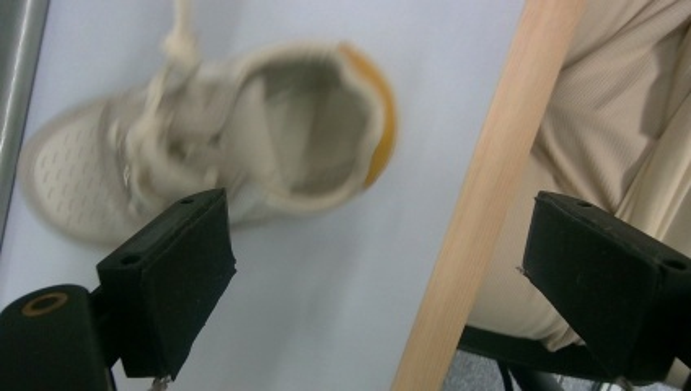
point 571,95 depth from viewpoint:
27 cm
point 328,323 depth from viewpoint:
20 cm
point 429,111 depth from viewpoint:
19 cm
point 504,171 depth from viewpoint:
22 cm
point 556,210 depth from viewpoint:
9 cm
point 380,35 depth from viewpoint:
18 cm
